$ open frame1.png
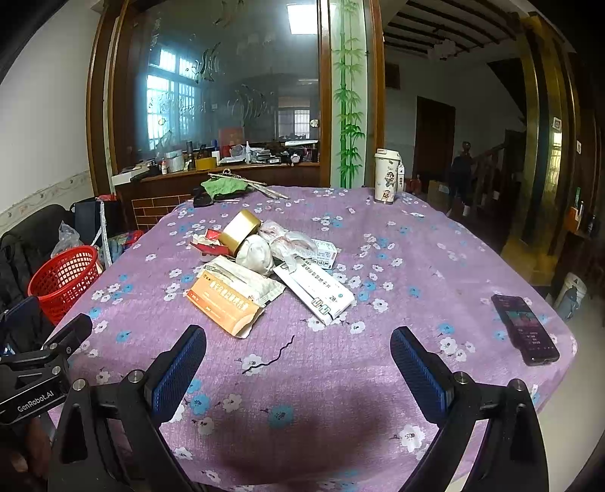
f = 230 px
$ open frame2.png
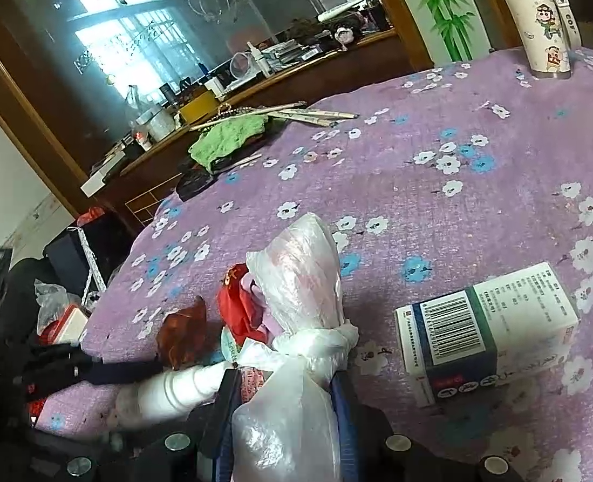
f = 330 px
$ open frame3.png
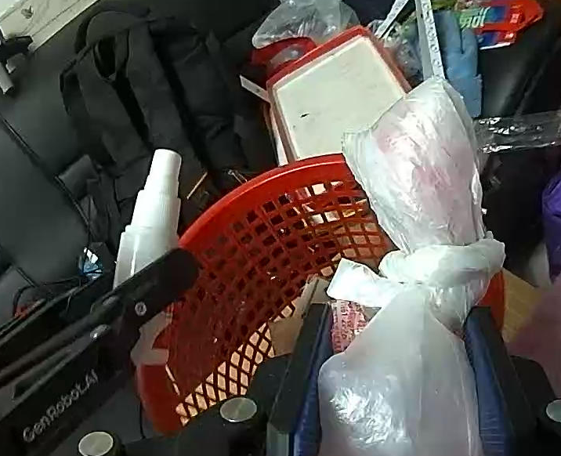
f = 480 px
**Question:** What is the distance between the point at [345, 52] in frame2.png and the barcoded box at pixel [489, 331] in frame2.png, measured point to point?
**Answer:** 73.6cm

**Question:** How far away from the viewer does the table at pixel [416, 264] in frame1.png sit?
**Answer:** 38.5cm

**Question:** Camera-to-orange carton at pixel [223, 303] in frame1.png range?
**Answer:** 26.6cm

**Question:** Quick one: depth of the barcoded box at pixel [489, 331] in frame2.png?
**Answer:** 10.8cm

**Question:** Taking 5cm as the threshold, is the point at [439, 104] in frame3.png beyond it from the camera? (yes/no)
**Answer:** yes

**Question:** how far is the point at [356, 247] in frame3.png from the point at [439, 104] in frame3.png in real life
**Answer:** 23.7cm

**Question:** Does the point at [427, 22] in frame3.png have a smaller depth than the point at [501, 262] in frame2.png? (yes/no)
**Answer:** no

